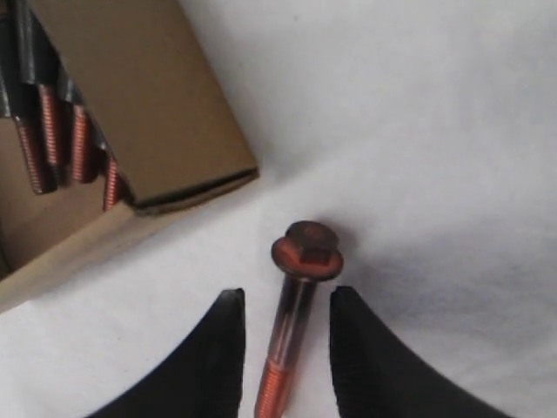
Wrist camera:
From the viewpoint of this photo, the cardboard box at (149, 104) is 92 mm away.
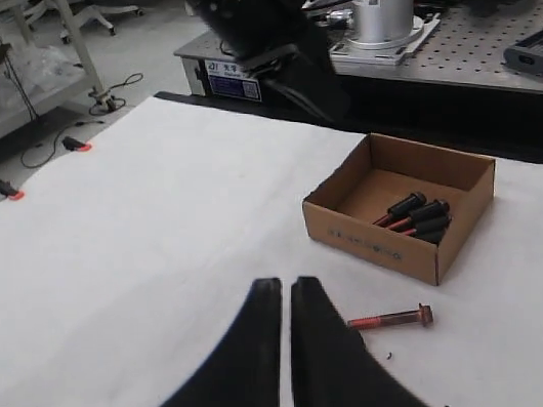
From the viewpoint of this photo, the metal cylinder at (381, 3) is 699 mm away.
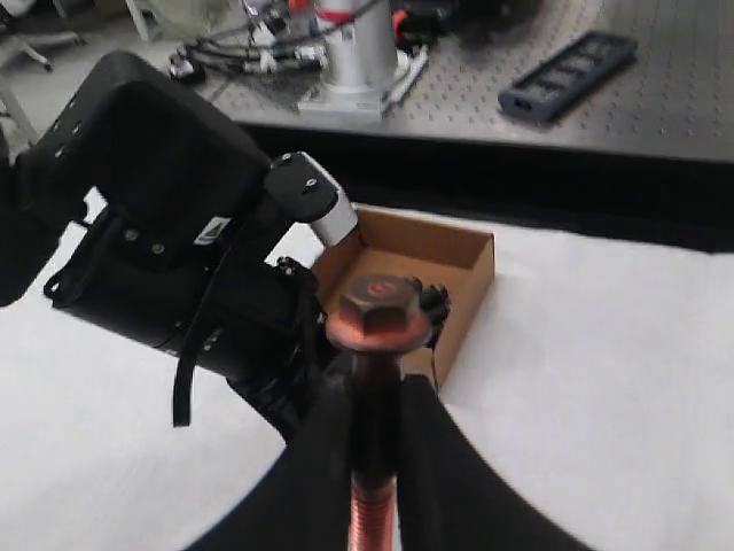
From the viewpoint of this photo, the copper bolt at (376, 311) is 98 mm away.
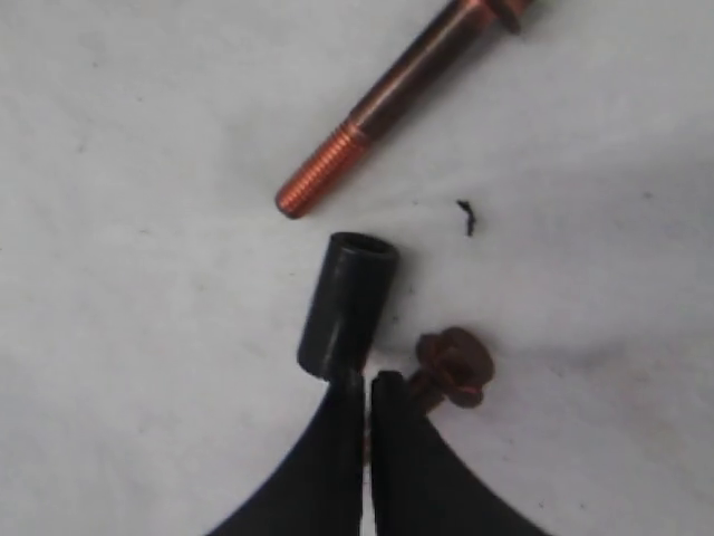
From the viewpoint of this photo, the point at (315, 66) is 137 mm away.
